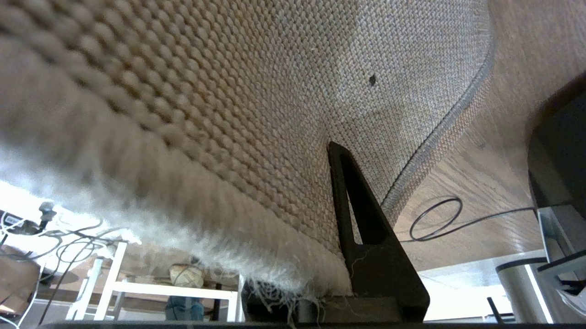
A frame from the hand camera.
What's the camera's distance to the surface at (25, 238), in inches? 32.5 inches.
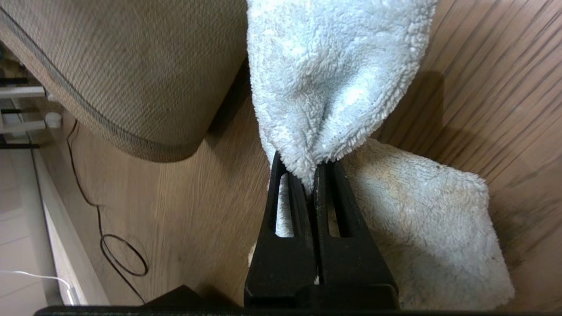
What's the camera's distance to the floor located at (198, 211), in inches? 15.5 inches.
